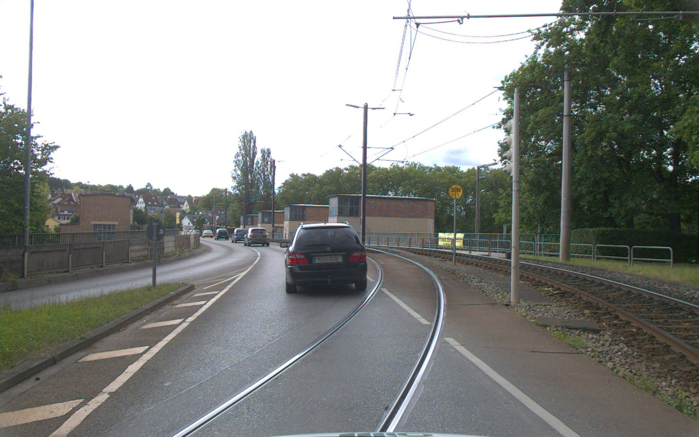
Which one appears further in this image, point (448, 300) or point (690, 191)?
point (690, 191)

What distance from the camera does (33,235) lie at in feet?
66.7

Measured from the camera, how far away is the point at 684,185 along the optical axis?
1403 inches

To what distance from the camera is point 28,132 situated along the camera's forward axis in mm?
19250

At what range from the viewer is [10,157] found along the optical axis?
1829 centimetres

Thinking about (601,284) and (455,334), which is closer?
(455,334)

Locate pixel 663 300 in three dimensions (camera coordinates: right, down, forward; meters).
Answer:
(6.63, 1.76, 12.65)

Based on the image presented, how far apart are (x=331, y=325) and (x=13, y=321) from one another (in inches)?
176

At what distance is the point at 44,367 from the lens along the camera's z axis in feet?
20.2

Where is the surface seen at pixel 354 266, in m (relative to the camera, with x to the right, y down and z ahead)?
(-0.02, 0.92, 11.15)

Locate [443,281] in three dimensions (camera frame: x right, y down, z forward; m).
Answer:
(2.34, 1.67, 15.54)

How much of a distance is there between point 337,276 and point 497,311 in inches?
118

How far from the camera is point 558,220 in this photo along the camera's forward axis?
108 feet

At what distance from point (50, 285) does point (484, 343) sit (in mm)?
14376

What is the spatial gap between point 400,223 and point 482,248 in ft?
111

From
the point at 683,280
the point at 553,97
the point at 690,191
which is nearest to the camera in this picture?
the point at 683,280

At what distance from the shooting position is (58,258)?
1824cm

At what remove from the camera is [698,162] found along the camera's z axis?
23713 millimetres

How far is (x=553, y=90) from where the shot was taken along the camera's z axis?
33.5 metres

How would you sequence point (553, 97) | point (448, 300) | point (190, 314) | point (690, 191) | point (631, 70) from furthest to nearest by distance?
point (690, 191) → point (553, 97) → point (631, 70) → point (448, 300) → point (190, 314)

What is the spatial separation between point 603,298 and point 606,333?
5.54 meters

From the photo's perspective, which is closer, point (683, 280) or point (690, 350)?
point (690, 350)

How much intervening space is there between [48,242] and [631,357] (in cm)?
1962
